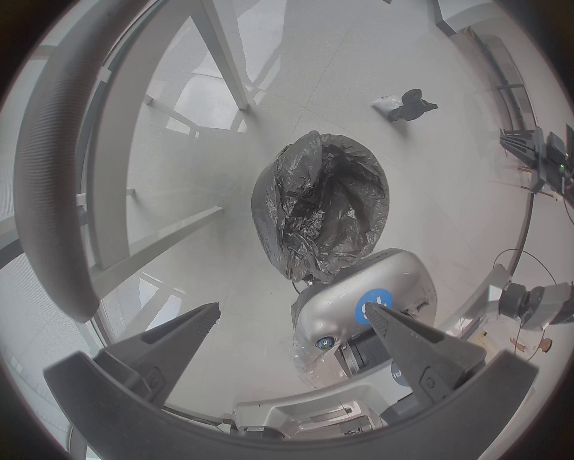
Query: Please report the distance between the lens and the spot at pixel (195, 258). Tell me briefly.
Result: Somewhere near 0.504 meters.
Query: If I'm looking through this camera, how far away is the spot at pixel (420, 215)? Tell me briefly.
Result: 0.533 meters or so.
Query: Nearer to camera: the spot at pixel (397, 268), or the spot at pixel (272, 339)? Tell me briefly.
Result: The spot at pixel (397, 268) is closest.
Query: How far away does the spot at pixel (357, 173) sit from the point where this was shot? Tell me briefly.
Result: Its depth is about 0.267 meters.
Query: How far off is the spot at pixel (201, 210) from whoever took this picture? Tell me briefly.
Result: The camera is 0.459 meters from the spot at pixel (201, 210).
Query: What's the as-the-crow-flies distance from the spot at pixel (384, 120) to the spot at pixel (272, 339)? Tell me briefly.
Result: approx 1.021 meters
